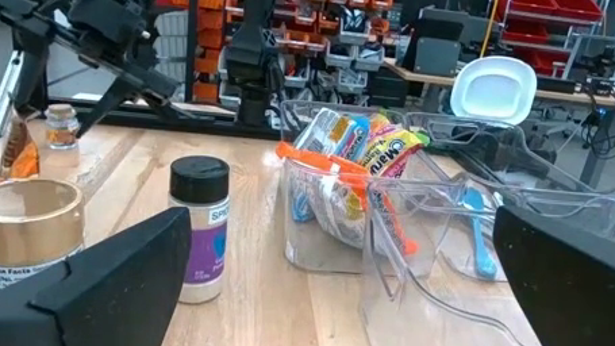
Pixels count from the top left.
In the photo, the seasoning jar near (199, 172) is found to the left of the gripper.
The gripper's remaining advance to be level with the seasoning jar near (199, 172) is 20.0 centimetres.
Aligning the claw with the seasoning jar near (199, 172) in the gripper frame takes 8.6 centimetres left and 7.3 centimetres down.
